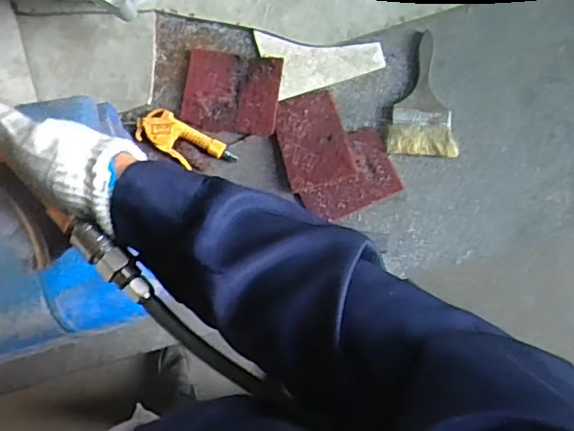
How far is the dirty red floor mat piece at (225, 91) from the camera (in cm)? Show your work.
Edges: (183, 89), (278, 101)
True span parallel to the image plane ≈ 15.4 cm
Span in the image = √((278 - 183)² + (101 - 89)²) = 96 px
Focal length ≈ 570 px
Depth = focal length × true span / span in the image = 570 × 15.4 / 96 = 91.4 cm
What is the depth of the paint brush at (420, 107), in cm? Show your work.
Edges: (425, 30), (452, 157)
True span parallel to the image plane ≈ 21.2 cm
Span in the image = √((452 - 425)² + (157 - 30)²) = 130 px
Depth = focal length × true span / span in the image = 570 × 21.2 / 130 = 93.0 cm
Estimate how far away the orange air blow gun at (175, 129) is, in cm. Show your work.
Edges: (149, 111), (236, 160)
True span parallel to the image plane ≈ 15.8 cm
Span in the image = √((236 - 149)² + (160 - 111)²) = 100 px
Depth = focal length × true span / span in the image = 570 × 15.8 / 100 = 90.1 cm
